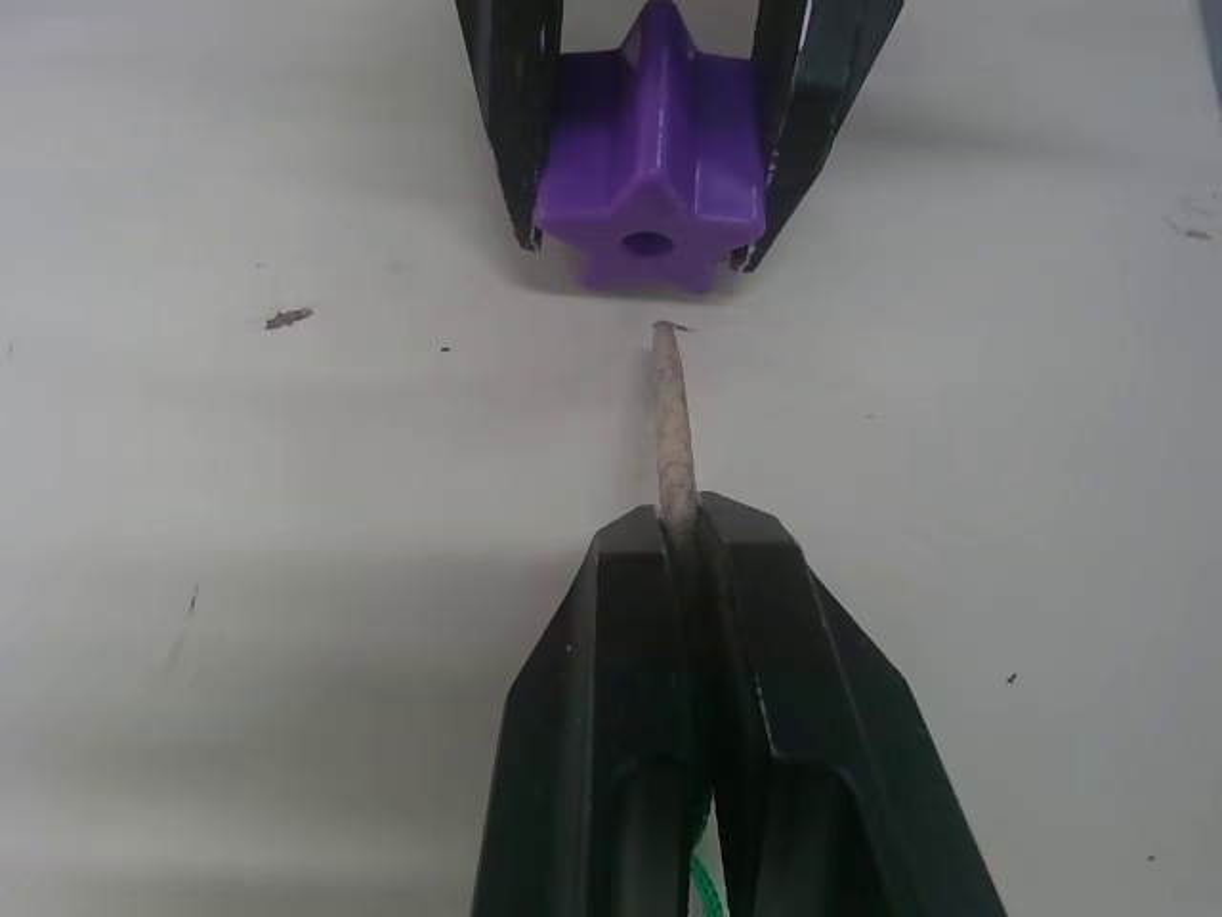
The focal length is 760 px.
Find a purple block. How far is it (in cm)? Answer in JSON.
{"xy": [652, 182], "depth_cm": 9.8}
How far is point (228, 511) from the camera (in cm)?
10.9
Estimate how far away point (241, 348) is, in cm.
11.8
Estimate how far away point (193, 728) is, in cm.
9.9
